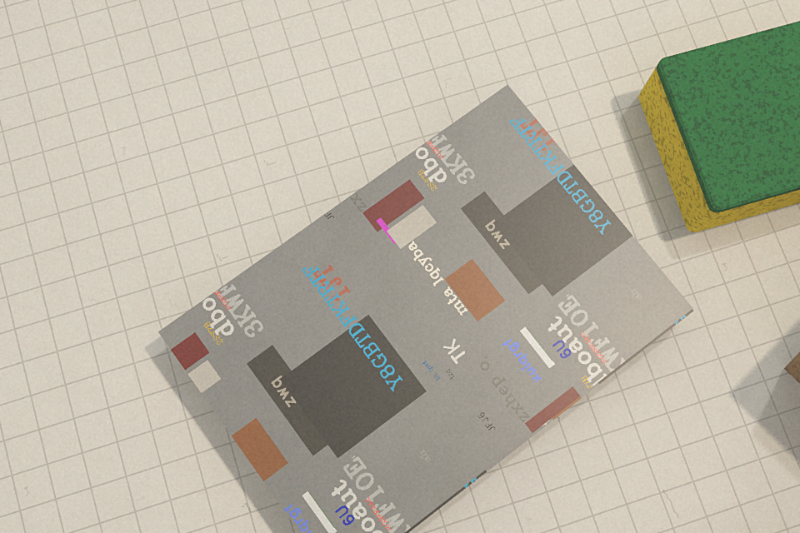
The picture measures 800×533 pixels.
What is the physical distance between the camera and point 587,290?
16.10 inches

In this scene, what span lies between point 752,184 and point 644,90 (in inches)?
2.64

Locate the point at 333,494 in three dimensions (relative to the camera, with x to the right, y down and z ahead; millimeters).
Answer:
(-26, 88, 389)

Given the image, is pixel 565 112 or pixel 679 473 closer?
pixel 679 473

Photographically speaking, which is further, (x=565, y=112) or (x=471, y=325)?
(x=565, y=112)

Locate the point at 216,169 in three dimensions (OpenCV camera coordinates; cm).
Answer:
(-8.1, -4.3, 44.4)

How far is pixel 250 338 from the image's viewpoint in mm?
403

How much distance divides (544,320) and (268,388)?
0.374 feet

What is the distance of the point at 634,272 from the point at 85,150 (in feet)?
0.80

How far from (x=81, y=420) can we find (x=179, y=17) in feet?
0.61

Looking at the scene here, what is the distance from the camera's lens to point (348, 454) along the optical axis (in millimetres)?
393

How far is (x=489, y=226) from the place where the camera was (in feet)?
1.36

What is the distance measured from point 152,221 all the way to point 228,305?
0.202 ft

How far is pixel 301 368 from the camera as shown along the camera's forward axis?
0.40m

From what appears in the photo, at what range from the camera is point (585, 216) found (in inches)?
16.39

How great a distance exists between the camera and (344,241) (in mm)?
412

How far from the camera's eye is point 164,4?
0.46 metres

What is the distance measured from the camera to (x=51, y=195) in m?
0.44

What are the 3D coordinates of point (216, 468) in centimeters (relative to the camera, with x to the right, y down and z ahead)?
(-7.6, 8.3, 41.4)

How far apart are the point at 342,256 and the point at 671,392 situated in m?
0.15
